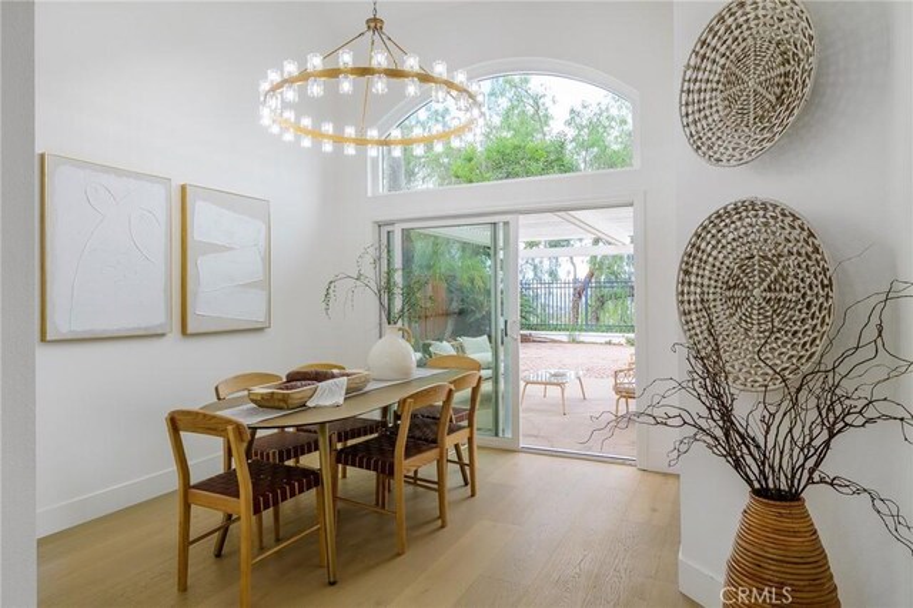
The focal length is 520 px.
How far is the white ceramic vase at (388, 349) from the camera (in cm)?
328.5
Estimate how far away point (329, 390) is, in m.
2.617
